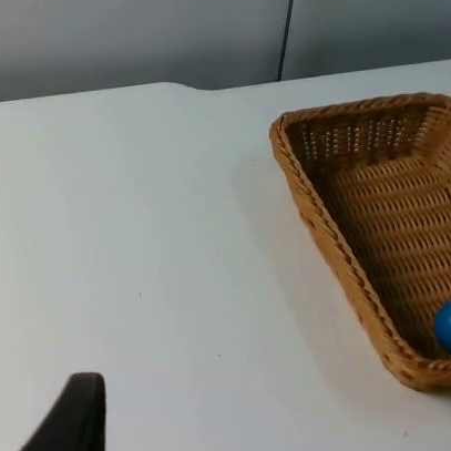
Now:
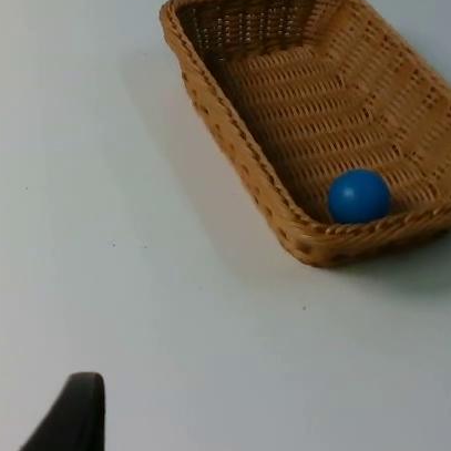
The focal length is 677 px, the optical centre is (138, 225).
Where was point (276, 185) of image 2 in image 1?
[379, 313]
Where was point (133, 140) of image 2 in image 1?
[241, 249]
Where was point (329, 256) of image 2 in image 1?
[433, 384]
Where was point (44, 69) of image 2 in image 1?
[160, 175]
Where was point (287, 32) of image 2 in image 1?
[396, 143]
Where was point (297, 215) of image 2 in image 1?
[400, 347]
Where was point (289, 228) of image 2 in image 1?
[392, 356]
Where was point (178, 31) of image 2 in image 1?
[287, 150]
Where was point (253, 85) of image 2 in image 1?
[359, 196]
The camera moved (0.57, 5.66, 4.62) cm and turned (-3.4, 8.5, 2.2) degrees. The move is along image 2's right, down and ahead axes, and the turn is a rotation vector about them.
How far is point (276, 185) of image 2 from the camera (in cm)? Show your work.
Match in image 1: (379, 313)
Lens distortion: small
Corrected for the turn = (379, 313) rotated by (3.4, -8.5, -2.2) degrees = (272, 263)
Parallax in y = 263 - 185 = 78 px
Pixels from centre = 263 - 225 = 38 px
Depth = (focal length * move down - pixels from centre * move ahead) / parallax = (677 * 5.66 - 38 * 4.62) / 78 = (3831.82 - 175.56) / 78 = 3656.26 / 78 = 46.9 cm
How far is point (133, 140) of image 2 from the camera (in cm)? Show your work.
Match in image 1: (241, 249)
Lens distortion: small
Corrected for the turn = (241, 249) rotated by (3.4, -8.5, -2.2) degrees = (140, 207)
Parallax in y = 207 - 140 = 67 px
Pixels from centre = 207 - 225 = -18 px
Depth = (focal length * move down - pixels from centre * move ahead) / parallax = (677 * 5.66 - (-18) * 4.62) / 67 = (3831.82 - (-83.16)) / 67 = 3914.98 / 67 = 58.4 cm
